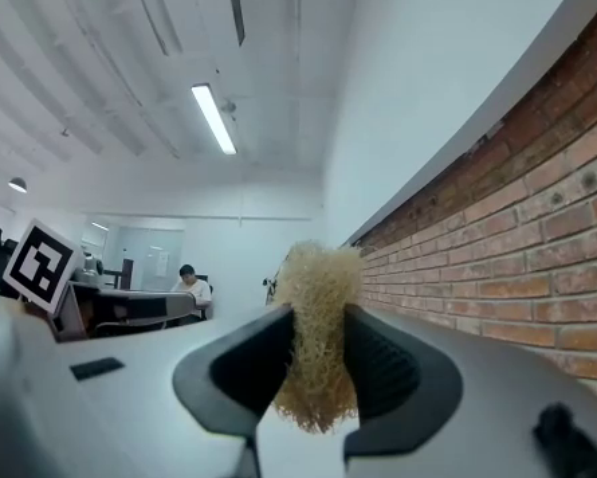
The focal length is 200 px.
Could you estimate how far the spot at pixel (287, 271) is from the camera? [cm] 12 cm.
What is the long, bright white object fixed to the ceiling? A tube light
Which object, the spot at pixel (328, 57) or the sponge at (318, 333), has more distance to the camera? The spot at pixel (328, 57).
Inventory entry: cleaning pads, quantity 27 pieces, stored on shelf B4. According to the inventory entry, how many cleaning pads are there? There are 27 pieces.
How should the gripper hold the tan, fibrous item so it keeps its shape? Gently, without crushing it
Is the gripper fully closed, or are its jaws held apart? Its jaws are held partly open, with an object between them.
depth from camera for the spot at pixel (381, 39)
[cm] 66 cm.
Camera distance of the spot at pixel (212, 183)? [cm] 359 cm.
